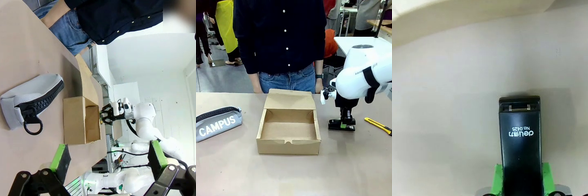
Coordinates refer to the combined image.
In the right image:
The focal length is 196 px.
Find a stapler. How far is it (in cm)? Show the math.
Location: (520, 165)
Edge pixels: (502, 168), (542, 166)
Size in pixels = sqrt((542 - 502)**2 + (168 - 166)**2) = 40 px
Actual size ~ 2.7 cm
Depth = focal length * actual size / size in pixels = 196 * 2.7 / 40 = 13.2 cm
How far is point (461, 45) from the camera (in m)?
0.149
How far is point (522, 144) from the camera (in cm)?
12.6
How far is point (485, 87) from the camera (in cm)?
16.3
